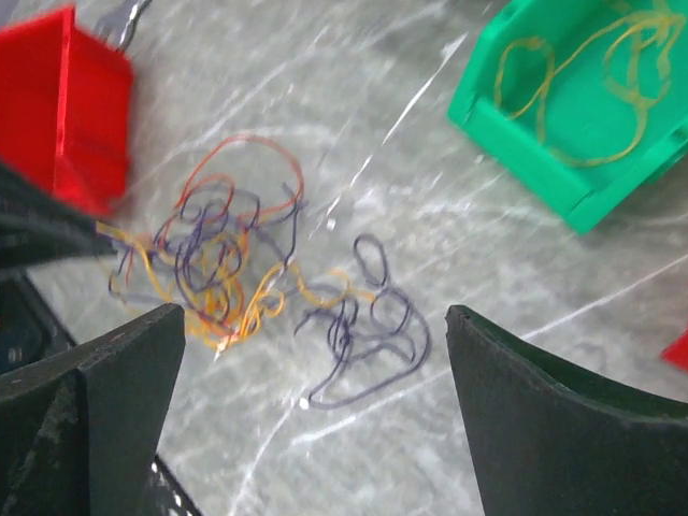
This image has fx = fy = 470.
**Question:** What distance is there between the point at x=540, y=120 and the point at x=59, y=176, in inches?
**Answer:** Just about 15.7 inches.

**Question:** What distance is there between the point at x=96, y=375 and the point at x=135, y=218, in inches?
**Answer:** Just about 15.4 inches.

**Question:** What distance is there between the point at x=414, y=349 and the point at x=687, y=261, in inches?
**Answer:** Just about 7.1 inches.

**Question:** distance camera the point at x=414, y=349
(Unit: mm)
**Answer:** I'd estimate 341 millimeters.

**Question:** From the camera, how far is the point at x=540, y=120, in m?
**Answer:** Approximately 0.327 meters.

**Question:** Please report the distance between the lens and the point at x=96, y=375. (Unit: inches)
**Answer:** 3.6 inches.

